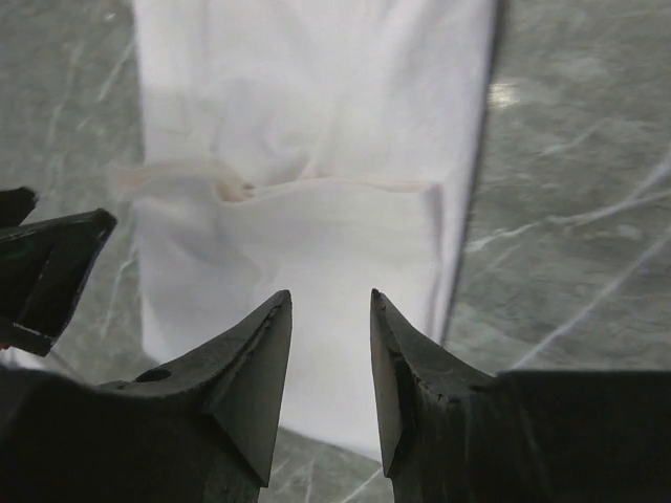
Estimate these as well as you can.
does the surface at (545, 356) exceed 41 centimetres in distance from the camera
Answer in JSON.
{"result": false}

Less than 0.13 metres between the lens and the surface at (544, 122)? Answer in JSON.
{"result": false}

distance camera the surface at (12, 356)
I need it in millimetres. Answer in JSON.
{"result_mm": 524}

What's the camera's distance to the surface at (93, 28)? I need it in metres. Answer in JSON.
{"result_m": 0.331}

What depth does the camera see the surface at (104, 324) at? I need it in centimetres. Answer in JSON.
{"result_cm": 43.4}

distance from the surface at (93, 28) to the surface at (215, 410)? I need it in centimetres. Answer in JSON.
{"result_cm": 38.1}

